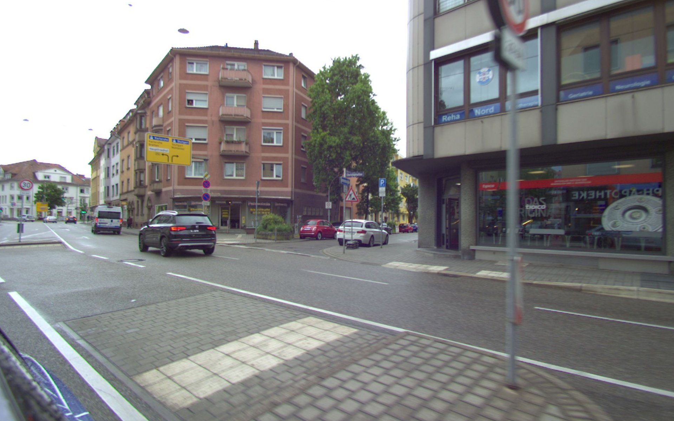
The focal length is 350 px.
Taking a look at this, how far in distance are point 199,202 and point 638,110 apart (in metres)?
28.4

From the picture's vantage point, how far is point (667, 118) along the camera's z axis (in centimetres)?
825

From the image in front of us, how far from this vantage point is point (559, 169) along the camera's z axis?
1085 cm

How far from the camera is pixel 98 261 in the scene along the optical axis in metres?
13.8

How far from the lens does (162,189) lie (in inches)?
1385

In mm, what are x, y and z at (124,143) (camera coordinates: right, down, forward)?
(-30963, -9477, 50850)

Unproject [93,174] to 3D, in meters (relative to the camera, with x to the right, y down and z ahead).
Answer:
(-54.78, -7.80, 78.32)

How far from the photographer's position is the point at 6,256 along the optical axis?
54.0 feet

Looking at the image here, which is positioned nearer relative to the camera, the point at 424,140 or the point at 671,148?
the point at 671,148

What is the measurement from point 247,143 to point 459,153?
25.6 metres

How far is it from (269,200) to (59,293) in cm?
2583

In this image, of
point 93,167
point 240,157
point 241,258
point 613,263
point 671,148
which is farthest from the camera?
point 93,167

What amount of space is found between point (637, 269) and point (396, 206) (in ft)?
136

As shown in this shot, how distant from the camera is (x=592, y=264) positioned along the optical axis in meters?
10.2

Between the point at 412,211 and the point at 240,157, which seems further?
the point at 412,211

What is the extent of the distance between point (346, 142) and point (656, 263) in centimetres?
2484

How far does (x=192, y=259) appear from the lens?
11.6 metres

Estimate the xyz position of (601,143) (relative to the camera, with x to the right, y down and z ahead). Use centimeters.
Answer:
(676, -167, 909)

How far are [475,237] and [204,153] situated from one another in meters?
27.4

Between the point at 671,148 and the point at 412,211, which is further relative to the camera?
the point at 412,211

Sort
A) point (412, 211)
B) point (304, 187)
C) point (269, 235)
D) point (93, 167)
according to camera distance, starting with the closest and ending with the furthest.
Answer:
point (269, 235), point (304, 187), point (412, 211), point (93, 167)

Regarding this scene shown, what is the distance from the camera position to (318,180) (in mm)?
33597

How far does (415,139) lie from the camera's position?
12.5m
